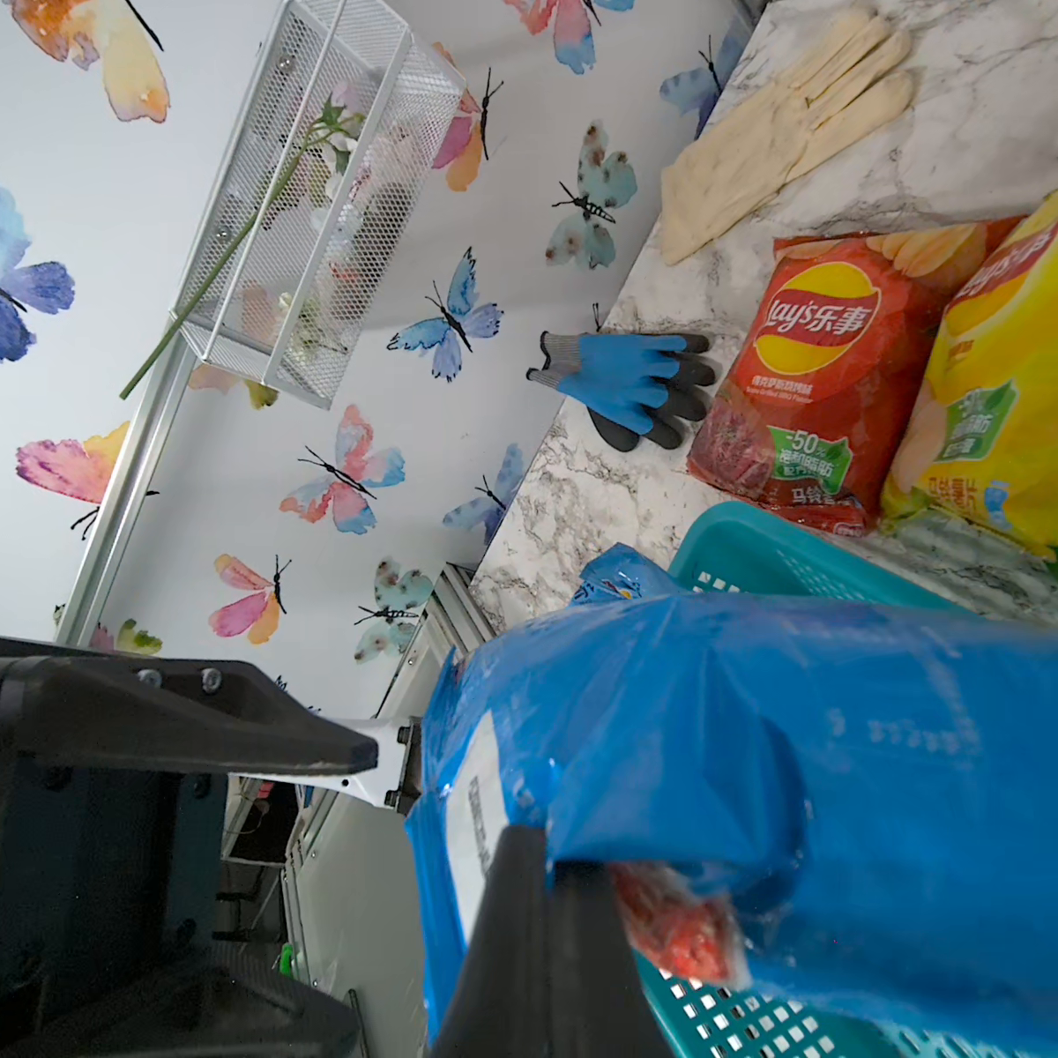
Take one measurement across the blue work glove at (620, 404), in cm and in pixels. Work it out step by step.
Actual size ≈ 11.5 cm
Edge pixels: (620, 450), (621, 334)
Size in the image = √((621 - 620)² + (450 - 334)²) = 116 px
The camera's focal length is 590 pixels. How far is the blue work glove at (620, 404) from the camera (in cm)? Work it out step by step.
Depth = focal length × actual size / size in the image = 590 × 11.5 / 116 = 58.5 cm
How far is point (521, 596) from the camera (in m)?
0.682
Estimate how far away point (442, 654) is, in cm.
77.5
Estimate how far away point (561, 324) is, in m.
0.752
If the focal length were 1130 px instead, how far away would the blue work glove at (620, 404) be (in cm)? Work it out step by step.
Depth = focal length × actual size / size in the image = 1130 × 11.5 / 116 = 112.0 cm
